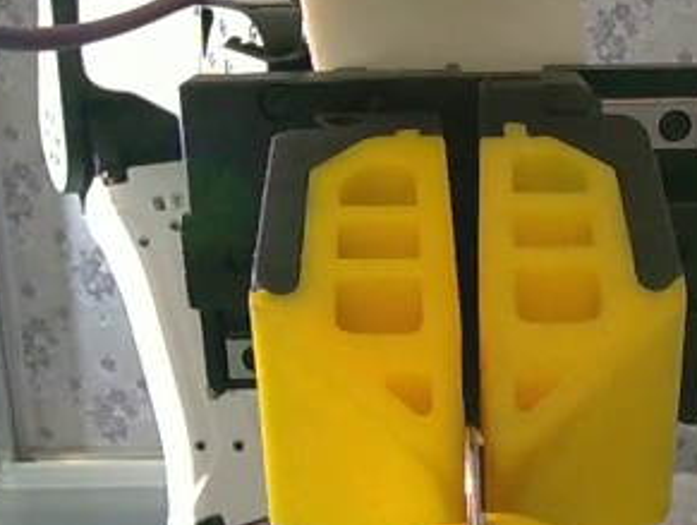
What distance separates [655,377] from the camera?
4.25 inches

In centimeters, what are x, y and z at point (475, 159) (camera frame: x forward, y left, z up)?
(15.7, -2.2, 1.7)

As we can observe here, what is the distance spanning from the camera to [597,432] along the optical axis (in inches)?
4.07

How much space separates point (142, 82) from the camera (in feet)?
1.395

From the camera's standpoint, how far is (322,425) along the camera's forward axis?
0.358 feet

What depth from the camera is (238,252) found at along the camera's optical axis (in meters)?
0.171

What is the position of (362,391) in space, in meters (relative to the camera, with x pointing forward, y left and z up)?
(0.104, -0.002, -0.014)

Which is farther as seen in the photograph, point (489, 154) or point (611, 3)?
point (611, 3)

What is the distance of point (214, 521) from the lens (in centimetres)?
46.2

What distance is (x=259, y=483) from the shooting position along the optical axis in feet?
1.551

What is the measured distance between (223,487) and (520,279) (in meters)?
0.376

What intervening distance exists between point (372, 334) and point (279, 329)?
0.011 meters

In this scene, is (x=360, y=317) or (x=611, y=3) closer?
(x=360, y=317)

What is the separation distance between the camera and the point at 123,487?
78.1 centimetres

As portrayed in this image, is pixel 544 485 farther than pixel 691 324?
No

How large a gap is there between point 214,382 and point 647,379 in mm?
106

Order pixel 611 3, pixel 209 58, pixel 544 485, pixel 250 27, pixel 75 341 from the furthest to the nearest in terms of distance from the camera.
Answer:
pixel 75 341, pixel 611 3, pixel 209 58, pixel 250 27, pixel 544 485

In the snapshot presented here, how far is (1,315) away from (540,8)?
0.700 metres

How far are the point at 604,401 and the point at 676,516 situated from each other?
66.6 cm

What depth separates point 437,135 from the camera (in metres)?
0.140

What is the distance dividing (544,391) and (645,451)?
0.017 m

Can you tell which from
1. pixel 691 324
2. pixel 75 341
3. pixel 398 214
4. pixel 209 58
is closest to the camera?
pixel 398 214

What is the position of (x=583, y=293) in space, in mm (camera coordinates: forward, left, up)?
(116, -30, -4)
